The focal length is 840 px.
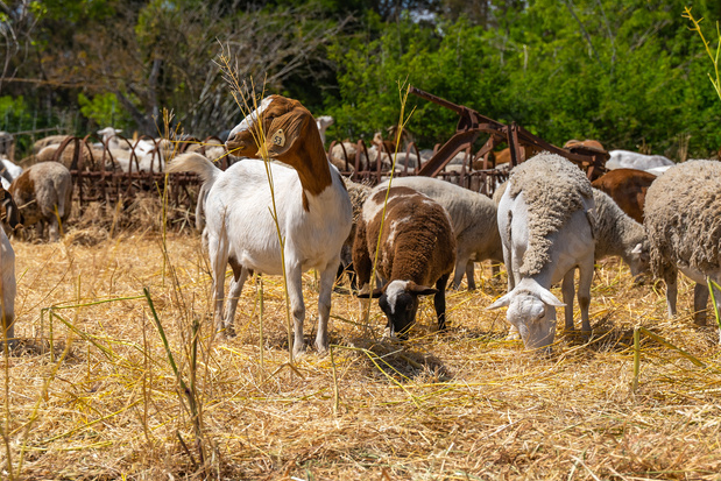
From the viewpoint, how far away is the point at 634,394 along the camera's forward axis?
4.29m

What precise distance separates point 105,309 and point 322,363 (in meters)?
2.56

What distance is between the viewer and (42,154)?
43.1 feet

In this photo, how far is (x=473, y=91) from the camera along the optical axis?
16.1 m

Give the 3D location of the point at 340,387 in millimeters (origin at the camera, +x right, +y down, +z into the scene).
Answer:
(-109, 790, 4600)

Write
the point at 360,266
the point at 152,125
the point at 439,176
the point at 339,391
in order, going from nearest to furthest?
1. the point at 339,391
2. the point at 360,266
3. the point at 439,176
4. the point at 152,125

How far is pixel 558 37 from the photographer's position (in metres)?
29.2

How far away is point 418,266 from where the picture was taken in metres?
5.79

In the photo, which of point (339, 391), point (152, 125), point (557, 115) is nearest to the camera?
point (339, 391)

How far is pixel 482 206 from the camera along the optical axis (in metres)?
7.66

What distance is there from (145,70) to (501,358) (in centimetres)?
1605

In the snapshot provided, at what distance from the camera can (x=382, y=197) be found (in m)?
6.93

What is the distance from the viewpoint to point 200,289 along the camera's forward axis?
764cm

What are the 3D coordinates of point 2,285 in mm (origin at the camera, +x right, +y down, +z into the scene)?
(-2171, 274, 5079)

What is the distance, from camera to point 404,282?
5514 millimetres

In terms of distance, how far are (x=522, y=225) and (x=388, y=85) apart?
38.1 ft

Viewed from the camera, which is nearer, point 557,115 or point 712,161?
point 712,161

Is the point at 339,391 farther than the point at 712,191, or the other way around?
the point at 712,191

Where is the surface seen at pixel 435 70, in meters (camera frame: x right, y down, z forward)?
(1.42, -3.25, 15.92)

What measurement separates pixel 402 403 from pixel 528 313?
1162 millimetres

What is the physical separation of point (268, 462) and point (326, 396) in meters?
0.85

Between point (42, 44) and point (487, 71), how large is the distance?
1330 centimetres
